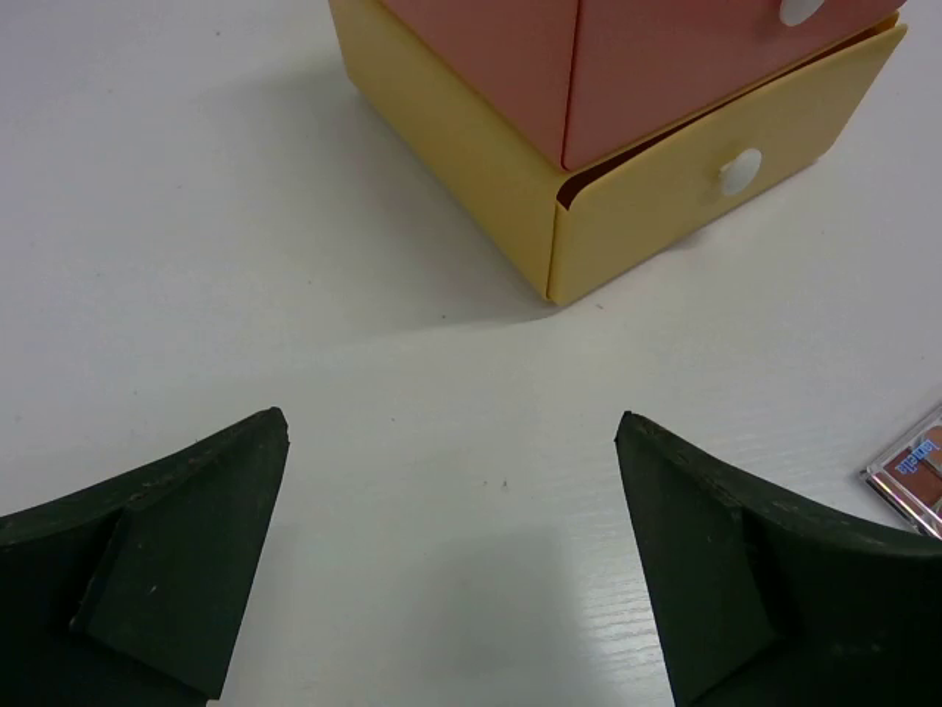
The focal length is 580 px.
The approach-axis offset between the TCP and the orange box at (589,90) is 9.2 cm.
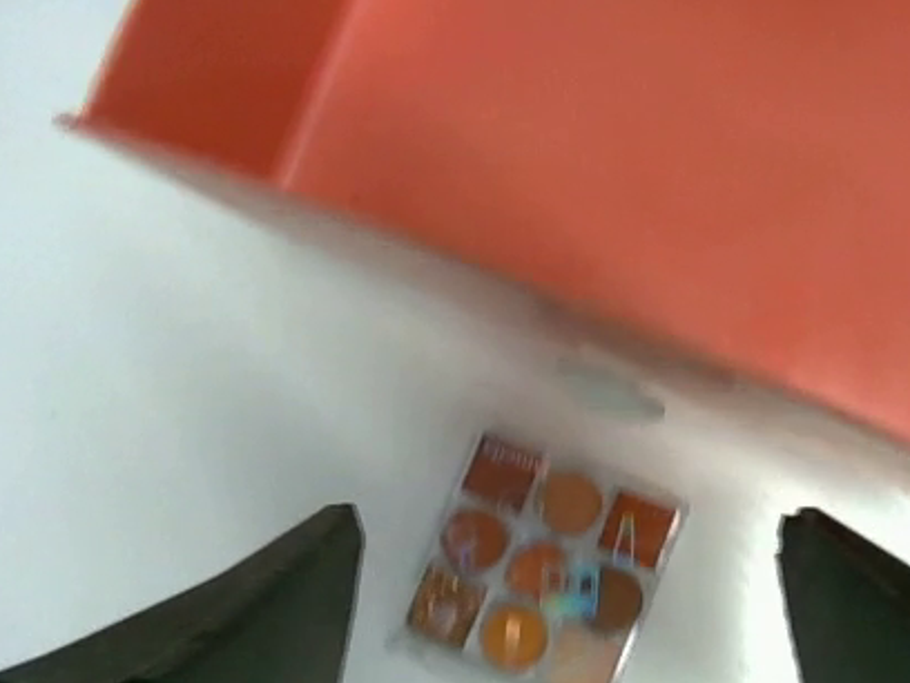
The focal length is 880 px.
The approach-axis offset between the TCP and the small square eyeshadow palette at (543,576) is 4.4 cm.
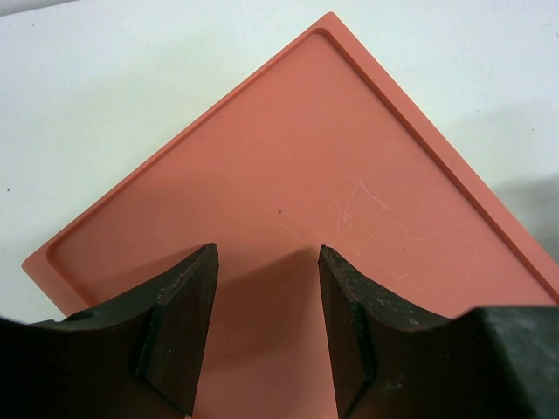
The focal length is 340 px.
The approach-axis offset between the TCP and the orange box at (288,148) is 4.4 cm.
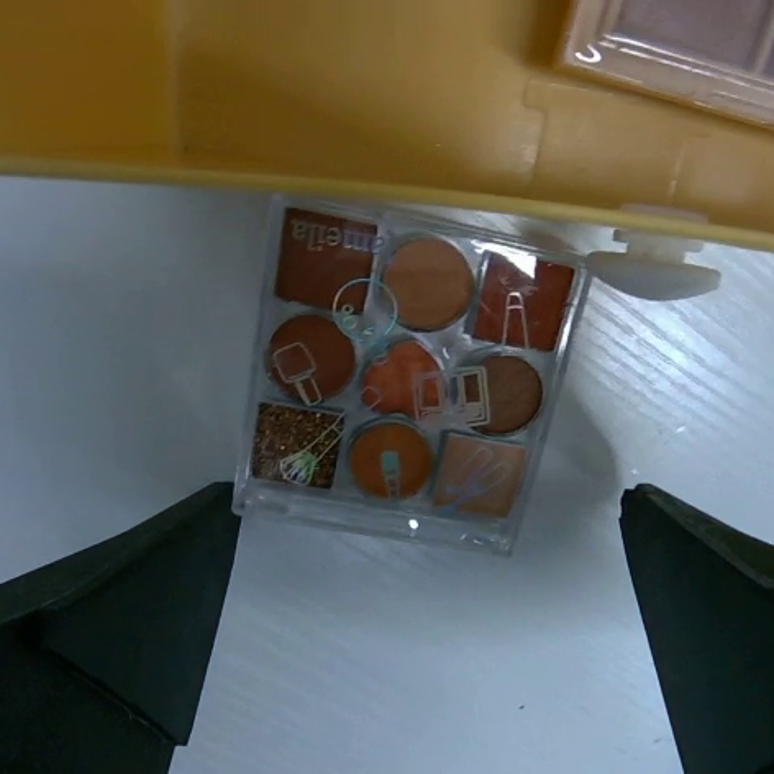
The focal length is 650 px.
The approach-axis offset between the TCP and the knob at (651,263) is 3.0 cm.
